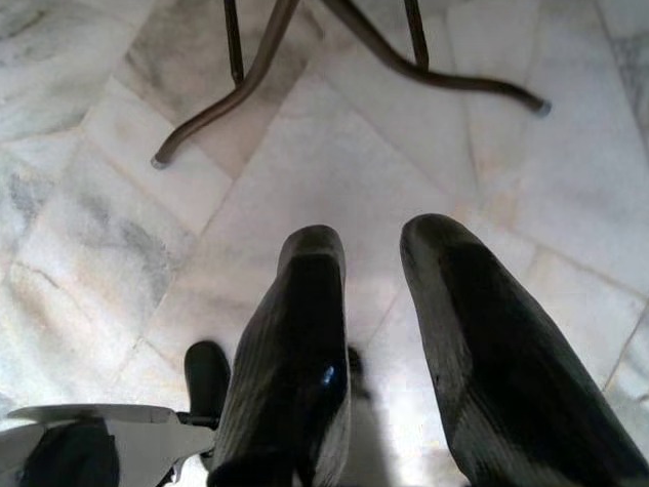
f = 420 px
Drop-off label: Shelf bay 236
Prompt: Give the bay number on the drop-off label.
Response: Bay 236

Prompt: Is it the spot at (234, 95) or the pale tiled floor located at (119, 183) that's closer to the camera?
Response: The spot at (234, 95)

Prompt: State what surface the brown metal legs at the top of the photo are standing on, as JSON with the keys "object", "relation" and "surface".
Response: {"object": "brown metal legs", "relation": "on", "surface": "tiled floor"}

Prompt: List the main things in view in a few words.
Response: Two dark gripper fingers, brown metal legs, marble-look floor

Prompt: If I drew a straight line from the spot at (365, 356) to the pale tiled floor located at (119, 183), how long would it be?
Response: Approx. 50.4 cm

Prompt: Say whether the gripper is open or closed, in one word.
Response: Open

